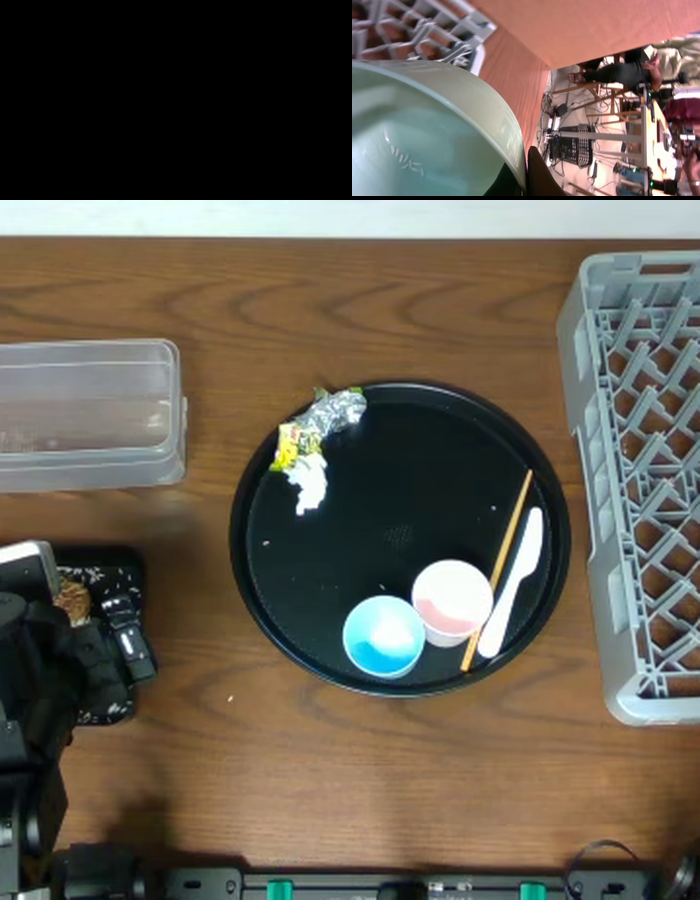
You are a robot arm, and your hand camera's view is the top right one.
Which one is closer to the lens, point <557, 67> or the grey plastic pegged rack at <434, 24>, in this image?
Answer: The grey plastic pegged rack at <434, 24>, by the look of it.
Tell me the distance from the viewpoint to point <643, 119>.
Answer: The depth is 132.1 cm.
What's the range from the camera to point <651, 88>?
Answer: I'd estimate 134.2 cm.
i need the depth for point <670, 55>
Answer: 135.6 cm from the camera.
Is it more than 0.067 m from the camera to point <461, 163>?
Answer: Yes.
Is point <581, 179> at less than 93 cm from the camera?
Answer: No.
